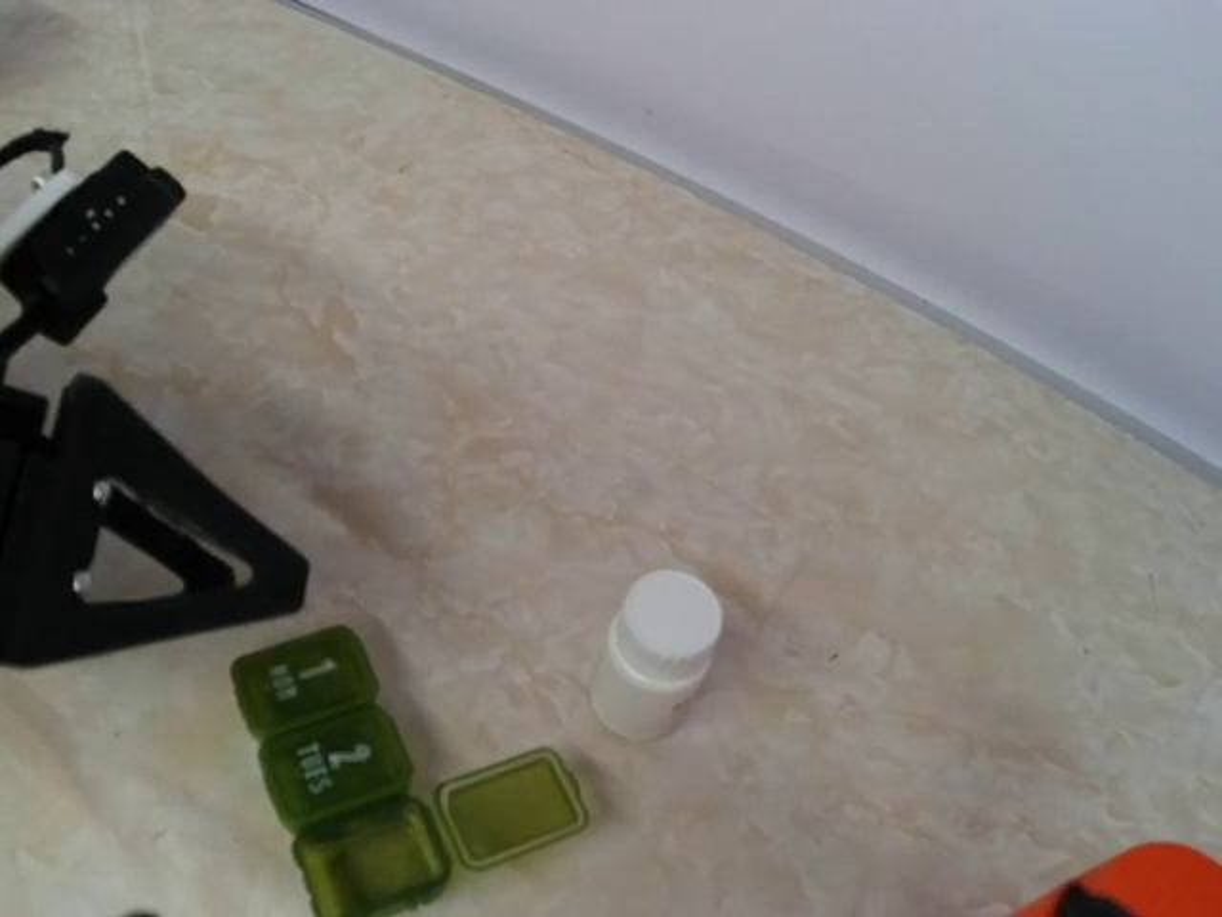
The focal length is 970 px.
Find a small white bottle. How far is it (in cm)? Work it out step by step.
Pixel: (663, 635)
Edges: (609, 632), (702, 678)
Span in the image = sqrt((702 - 609)^2 + (678 - 632)^2) = 104 px
Real span: about 3.1 cm
Depth = focal length * real span / span in the image = 970 * 3.1 / 104 = 28.9 cm
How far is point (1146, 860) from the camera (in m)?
0.197
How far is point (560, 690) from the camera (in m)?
0.321
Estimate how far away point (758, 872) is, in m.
0.291
